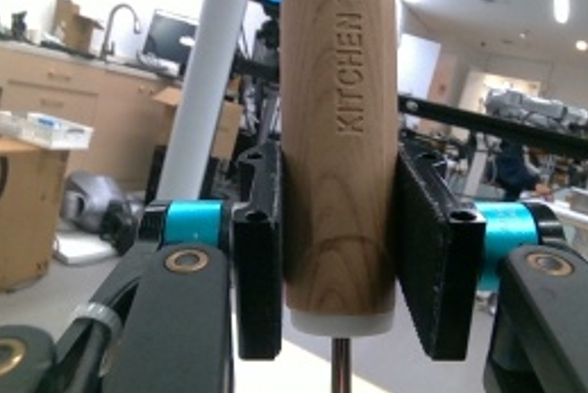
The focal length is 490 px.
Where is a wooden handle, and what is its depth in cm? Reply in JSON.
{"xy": [339, 39], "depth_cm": 8.4}
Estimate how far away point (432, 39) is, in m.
5.04
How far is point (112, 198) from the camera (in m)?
2.34
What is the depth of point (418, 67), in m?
5.04
